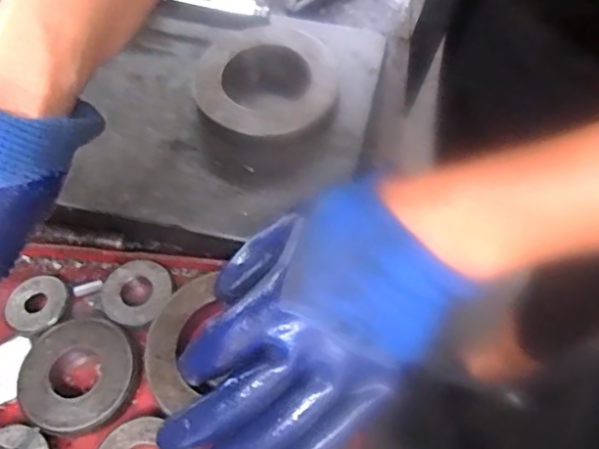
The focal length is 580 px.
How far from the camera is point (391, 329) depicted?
273mm

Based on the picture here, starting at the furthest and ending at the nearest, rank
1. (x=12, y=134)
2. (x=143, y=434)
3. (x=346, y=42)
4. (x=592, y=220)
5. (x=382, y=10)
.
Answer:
(x=382, y=10), (x=346, y=42), (x=143, y=434), (x=592, y=220), (x=12, y=134)

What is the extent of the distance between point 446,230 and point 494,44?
0.862 feet

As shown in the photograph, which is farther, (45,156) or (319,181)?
(319,181)

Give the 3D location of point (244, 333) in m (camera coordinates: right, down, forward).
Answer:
(-0.026, 0.051, 0.283)

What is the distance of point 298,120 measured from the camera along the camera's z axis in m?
0.380

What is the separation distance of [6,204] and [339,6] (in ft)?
1.204

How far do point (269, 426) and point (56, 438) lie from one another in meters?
0.124

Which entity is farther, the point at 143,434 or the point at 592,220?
the point at 143,434

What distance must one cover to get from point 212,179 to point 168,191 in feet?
0.093

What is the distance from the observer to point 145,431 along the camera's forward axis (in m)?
0.320

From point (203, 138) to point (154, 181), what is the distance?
4.6cm

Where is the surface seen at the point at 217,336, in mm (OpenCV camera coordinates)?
(-39, 54, 291)

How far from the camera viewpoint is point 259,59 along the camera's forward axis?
39.9 centimetres

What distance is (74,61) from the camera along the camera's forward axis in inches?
9.60

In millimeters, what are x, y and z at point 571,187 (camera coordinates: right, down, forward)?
(124, -17, 256)

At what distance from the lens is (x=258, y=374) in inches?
11.13

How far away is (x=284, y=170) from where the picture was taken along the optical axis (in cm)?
38.4

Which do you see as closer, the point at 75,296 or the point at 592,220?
the point at 592,220

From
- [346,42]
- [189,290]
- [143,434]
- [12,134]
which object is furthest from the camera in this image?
[346,42]

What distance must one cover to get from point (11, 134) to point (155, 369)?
0.158 metres

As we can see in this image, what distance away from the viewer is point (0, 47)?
0.236m

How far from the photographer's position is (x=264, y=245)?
0.326 meters
